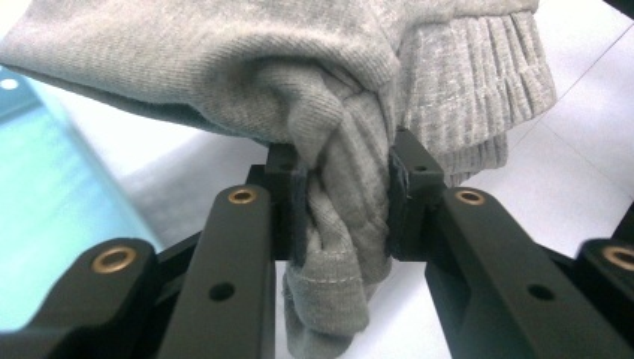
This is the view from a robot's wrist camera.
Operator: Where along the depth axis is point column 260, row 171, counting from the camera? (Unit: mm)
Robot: 94 mm
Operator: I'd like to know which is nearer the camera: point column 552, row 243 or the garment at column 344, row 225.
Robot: the garment at column 344, row 225
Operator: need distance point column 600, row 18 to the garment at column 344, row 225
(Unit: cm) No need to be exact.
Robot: 51 cm
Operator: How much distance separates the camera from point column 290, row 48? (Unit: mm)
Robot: 86 mm
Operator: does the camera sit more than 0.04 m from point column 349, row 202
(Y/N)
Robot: Y
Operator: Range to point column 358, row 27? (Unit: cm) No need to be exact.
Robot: 9 cm
